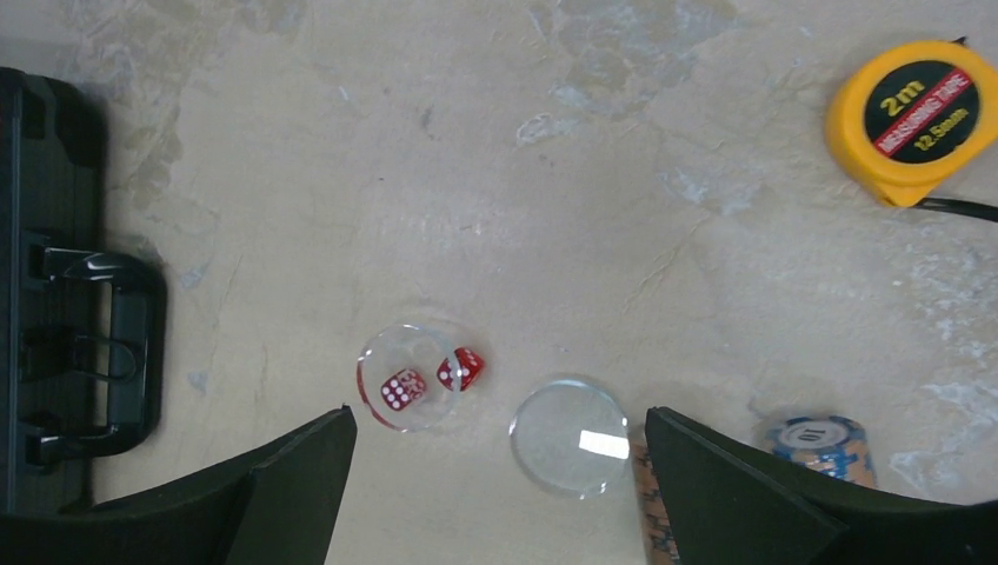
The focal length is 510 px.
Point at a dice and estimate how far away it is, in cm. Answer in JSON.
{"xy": [404, 389], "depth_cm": 27.9}
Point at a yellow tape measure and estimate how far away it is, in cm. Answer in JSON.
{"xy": [912, 114], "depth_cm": 20.3}
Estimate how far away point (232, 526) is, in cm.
7.8
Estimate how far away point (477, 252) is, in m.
0.279
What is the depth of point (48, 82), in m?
0.299
